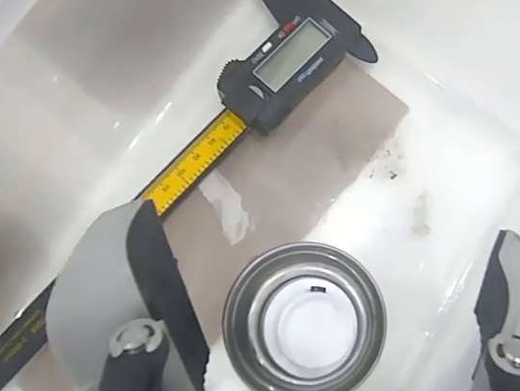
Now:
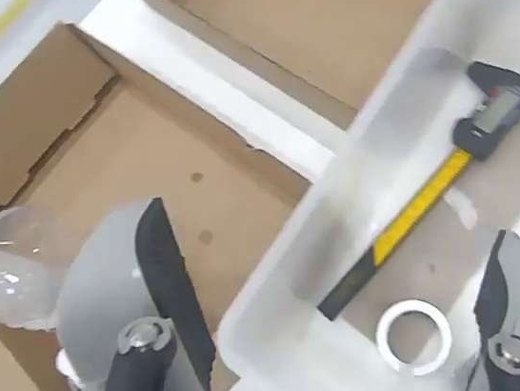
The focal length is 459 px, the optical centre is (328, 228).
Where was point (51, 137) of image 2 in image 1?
out of view
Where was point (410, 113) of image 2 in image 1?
[143, 40]
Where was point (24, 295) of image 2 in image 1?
out of view
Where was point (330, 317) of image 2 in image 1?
out of view
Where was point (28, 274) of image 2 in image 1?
out of view
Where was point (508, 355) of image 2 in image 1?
on the gripper
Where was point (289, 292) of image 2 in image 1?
out of view
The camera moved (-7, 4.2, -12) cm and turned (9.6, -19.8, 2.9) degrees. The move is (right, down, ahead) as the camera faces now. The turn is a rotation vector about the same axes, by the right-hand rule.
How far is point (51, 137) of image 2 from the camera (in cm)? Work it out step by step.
In image 1: out of view, so can't triangulate
Depth by eye ≈ 43.2 cm
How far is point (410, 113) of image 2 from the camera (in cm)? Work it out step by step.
In image 1: (143, 40)
Lens distortion: small
Corrected for the turn = (143, 40) rotated by (-9.6, 19.8, -2.9) degrees = (309, 140)
Parallax in x = 309 − 410 = -101 px
Pixels from centre = 309 − 328 = -19 px
Depth = (focal length × move right − pixels from centre × move ahead) ÷ parallax = (459 × (-7) − (-19) × (-12)) ÷ (-101) = (-3213 − 228) ÷ (-101) = -3441 ÷ (-101) = 34.1 cm
